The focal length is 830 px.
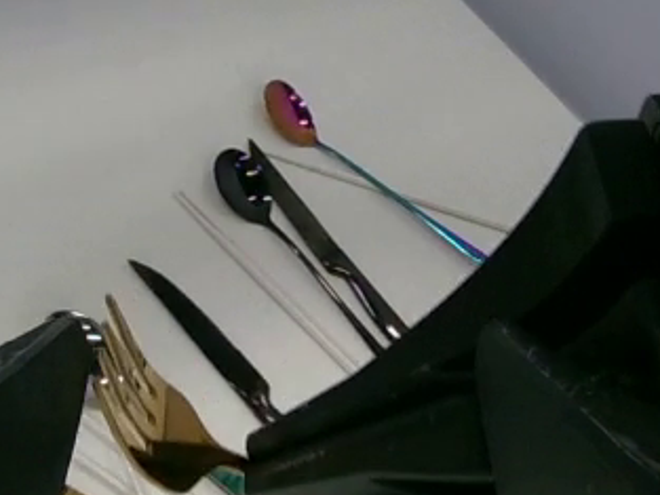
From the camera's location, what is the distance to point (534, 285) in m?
0.15

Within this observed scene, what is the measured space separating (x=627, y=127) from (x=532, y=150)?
0.59 metres

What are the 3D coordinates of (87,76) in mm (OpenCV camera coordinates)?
(-171, -121, 577)

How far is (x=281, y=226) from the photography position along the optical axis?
22.49 inches

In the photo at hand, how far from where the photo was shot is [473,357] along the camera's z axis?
0.16m

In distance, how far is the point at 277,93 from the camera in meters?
0.60

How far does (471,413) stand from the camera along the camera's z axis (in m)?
0.16

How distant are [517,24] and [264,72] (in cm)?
30.4

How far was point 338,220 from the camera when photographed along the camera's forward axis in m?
0.59

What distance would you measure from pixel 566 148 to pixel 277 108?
28.0 centimetres

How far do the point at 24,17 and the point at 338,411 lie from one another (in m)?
0.50

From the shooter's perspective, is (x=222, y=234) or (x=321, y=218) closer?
(x=222, y=234)

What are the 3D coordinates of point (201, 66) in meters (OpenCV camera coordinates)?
(-0.098, -0.137, 0.622)

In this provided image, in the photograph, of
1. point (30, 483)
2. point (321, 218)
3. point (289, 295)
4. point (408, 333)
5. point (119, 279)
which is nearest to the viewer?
point (30, 483)

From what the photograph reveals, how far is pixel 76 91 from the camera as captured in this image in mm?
567

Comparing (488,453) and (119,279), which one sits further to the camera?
(119,279)

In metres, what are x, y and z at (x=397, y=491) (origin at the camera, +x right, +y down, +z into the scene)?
(0.014, 0.050, 0.169)

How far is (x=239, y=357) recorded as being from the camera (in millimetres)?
503

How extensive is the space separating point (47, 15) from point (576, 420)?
581 mm

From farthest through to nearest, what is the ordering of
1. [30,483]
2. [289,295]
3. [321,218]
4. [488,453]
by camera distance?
[321,218] → [289,295] → [488,453] → [30,483]

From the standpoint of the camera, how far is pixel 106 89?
57.6 cm

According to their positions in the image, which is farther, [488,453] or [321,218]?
[321,218]

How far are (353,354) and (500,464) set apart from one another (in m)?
0.41
